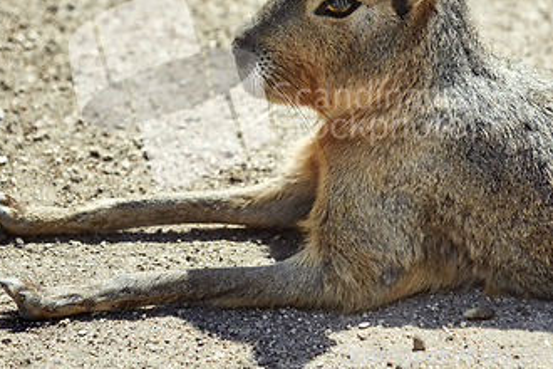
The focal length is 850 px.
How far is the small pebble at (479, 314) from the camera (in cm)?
450.0
